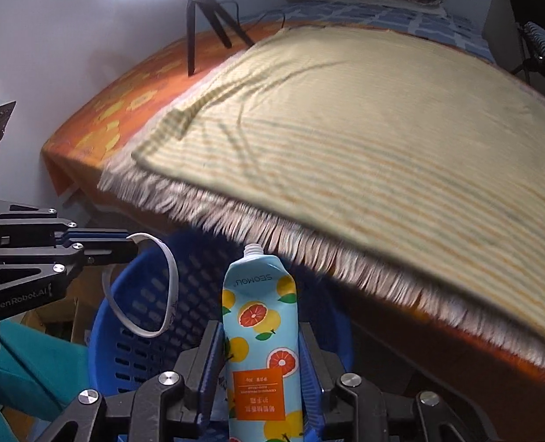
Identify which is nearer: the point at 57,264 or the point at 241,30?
the point at 57,264

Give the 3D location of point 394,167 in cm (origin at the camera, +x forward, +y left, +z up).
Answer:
(19.8, -9.7, 4.5)

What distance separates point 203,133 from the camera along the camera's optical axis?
0.890 feet

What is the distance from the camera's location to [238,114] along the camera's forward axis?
274 mm

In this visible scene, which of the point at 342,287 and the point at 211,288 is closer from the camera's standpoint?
the point at 342,287

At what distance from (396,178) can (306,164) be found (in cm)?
7.2

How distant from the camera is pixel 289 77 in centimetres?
31.4

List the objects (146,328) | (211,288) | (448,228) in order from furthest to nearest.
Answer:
1. (211,288)
2. (146,328)
3. (448,228)

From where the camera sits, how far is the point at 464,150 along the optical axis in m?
0.200

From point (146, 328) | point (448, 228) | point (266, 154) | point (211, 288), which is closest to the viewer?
point (448, 228)

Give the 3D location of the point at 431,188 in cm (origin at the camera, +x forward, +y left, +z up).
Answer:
(18.2, -12.2, 2.9)

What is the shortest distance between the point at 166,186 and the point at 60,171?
2.079ft

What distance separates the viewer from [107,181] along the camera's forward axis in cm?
28.5

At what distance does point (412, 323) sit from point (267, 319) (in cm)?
10.0

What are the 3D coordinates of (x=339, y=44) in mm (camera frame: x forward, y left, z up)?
(377, -116, 302)

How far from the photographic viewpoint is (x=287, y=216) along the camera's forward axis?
188 millimetres

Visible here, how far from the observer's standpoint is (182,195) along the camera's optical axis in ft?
0.741

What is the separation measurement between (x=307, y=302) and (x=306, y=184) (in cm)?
9.9

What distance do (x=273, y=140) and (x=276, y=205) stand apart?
0.258 ft

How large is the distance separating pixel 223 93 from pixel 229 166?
147mm

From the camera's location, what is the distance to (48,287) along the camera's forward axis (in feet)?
0.320

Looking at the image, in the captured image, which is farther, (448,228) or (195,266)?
(195,266)

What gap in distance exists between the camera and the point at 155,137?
0.273 meters
